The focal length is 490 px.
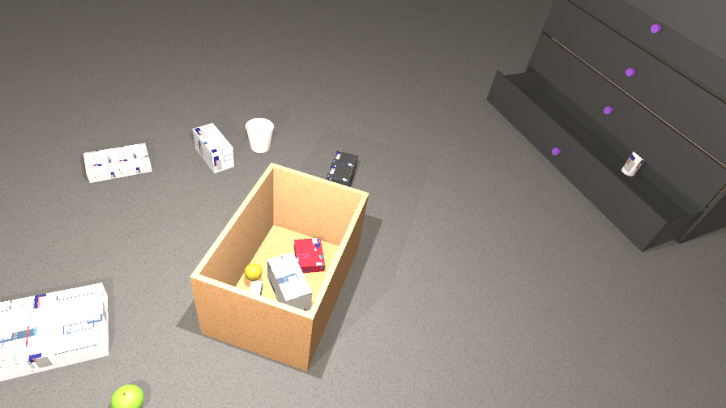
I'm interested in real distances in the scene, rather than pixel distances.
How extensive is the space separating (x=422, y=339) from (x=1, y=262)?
1.036 meters

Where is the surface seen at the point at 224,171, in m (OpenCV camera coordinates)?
(-0.428, -0.101, 1.500)

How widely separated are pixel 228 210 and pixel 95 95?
0.727 metres

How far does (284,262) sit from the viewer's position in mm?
1190

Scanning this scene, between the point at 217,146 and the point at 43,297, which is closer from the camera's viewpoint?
the point at 43,297

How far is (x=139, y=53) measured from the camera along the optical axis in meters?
1.895

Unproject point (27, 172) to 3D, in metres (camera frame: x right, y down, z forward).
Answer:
(-0.957, -0.091, 1.392)

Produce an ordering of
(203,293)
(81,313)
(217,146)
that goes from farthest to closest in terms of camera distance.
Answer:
(217,146) > (81,313) > (203,293)

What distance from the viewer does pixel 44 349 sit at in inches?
39.00

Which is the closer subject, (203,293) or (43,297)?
(203,293)

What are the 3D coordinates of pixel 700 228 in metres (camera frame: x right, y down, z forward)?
(1.052, 0.077, 1.519)

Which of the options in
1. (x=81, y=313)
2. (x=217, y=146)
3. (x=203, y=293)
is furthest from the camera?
(x=217, y=146)

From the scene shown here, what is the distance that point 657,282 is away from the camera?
1.415 m

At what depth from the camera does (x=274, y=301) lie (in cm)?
94.9

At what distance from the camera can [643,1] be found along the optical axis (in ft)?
4.196

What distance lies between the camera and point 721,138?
1348 mm

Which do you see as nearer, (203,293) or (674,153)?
(203,293)

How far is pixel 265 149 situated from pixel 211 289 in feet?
2.296

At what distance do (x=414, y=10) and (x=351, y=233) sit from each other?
1792mm

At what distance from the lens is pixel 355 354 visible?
3.710 feet

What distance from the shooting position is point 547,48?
183.3 cm

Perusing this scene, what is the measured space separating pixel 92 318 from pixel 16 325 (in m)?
0.145

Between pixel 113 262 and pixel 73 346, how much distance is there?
10.31 inches
